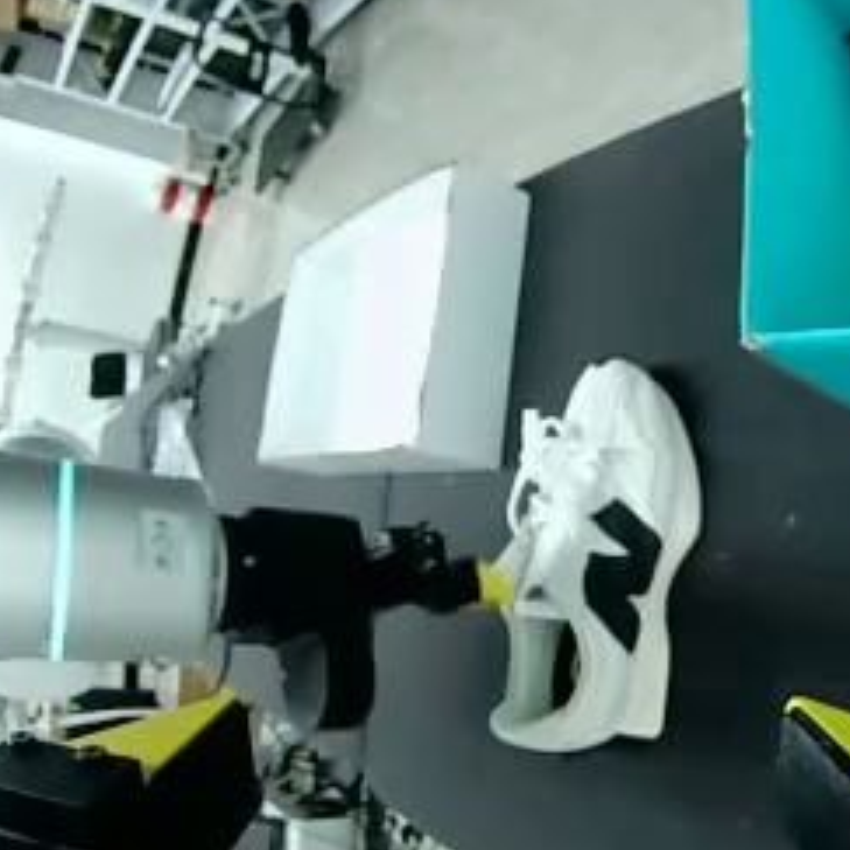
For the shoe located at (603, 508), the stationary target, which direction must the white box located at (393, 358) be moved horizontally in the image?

right

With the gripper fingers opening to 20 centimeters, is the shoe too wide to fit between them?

No.

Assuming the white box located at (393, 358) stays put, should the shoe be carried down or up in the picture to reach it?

up

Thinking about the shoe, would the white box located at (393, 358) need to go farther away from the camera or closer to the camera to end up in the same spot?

closer

